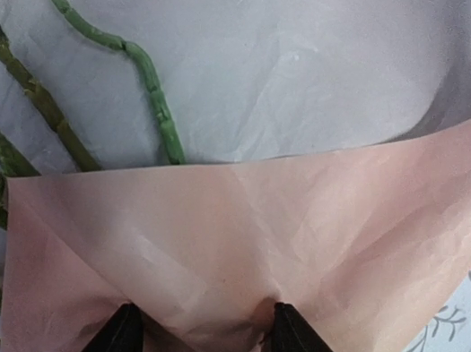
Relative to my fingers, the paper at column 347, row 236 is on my right.
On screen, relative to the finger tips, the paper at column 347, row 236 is higher.
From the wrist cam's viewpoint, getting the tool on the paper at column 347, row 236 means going up.
